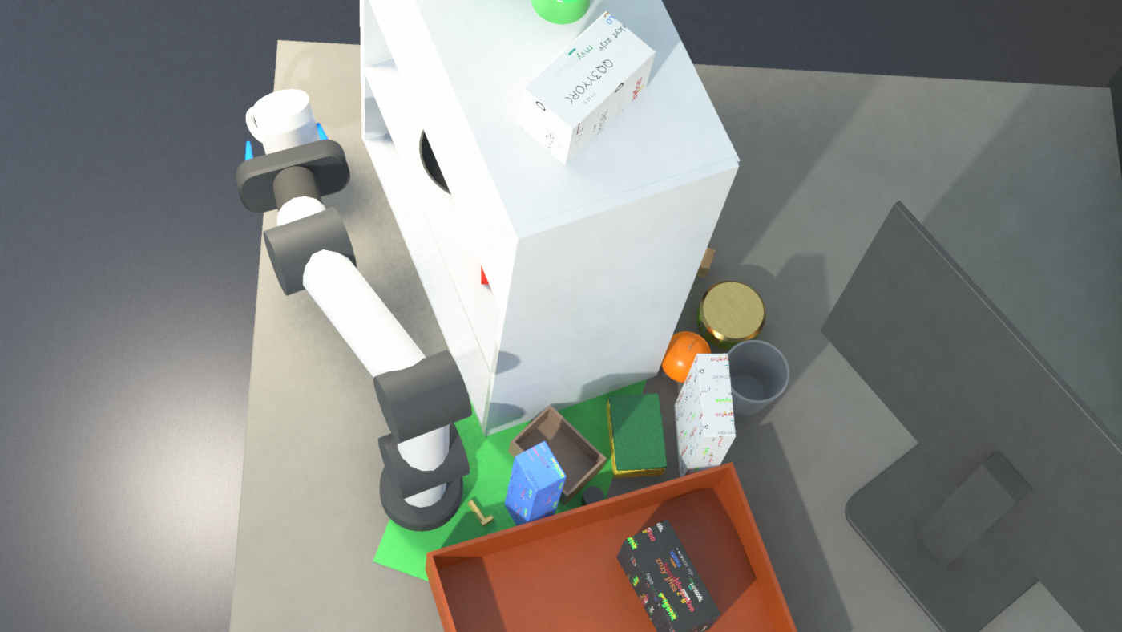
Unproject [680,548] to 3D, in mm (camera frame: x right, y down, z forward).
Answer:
(139, 271, 2126)

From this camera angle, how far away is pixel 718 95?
8.078 feet

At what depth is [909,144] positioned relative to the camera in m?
2.460

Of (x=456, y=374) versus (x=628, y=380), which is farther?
(x=628, y=380)

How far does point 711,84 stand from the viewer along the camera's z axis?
2468 millimetres

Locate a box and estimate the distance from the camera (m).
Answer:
(667,581), 2.110 m

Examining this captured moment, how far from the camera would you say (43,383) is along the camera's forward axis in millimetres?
2856

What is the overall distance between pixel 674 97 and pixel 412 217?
24.55 inches

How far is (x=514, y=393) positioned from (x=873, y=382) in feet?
1.392

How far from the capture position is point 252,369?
2249 millimetres

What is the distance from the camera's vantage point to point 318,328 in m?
2.278

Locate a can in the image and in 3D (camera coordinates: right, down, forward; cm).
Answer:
(730, 314), at (21.3, -0.2, 229.9)

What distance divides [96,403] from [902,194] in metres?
1.287

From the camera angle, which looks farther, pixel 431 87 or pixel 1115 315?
pixel 1115 315

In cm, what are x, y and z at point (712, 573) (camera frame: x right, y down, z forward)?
(18.2, 31.0, 219.8)

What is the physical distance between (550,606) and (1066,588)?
591 mm

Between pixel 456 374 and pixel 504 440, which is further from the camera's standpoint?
pixel 504 440

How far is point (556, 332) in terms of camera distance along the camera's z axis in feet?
6.563

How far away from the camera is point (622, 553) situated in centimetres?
215.8
